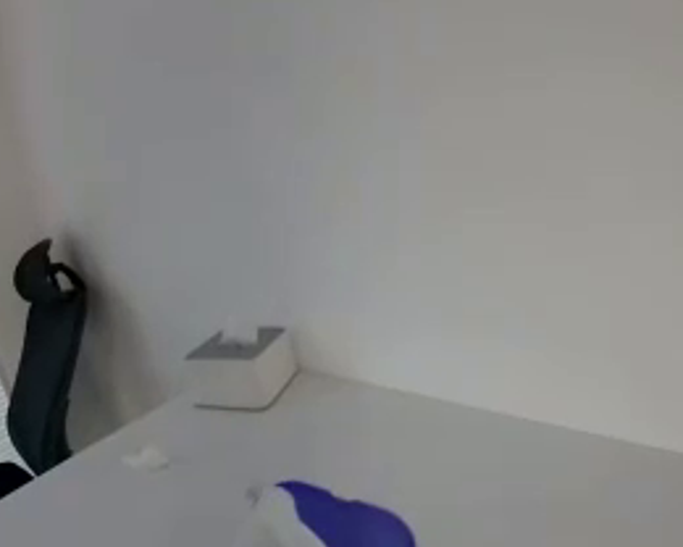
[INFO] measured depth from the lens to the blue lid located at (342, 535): 198 mm
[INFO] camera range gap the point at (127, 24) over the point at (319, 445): 210 mm
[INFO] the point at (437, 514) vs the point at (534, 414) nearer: The point at (437, 514)
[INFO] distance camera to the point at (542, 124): 326 mm
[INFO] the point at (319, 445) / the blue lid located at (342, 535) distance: 191 mm
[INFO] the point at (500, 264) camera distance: 375 mm
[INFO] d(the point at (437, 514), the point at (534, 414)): 170 mm
